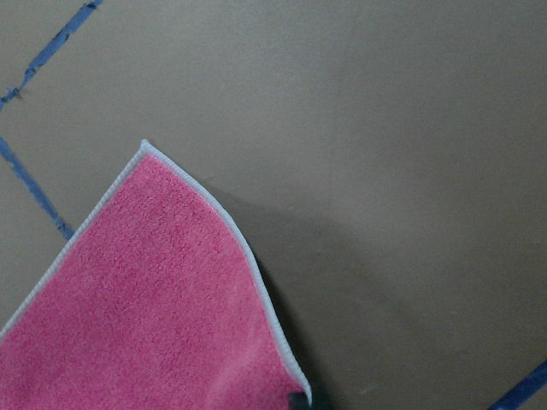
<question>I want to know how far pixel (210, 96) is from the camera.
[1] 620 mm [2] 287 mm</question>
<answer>2</answer>
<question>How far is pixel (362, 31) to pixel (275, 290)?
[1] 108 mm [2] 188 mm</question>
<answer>2</answer>
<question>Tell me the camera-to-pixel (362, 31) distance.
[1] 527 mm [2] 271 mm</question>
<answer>2</answer>
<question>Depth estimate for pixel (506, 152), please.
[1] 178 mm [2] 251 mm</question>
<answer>2</answer>
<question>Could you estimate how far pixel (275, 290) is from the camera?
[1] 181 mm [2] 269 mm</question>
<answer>2</answer>
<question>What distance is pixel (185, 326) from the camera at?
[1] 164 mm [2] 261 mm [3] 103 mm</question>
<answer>2</answer>
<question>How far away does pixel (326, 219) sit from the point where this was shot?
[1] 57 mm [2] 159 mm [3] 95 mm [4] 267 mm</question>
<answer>4</answer>
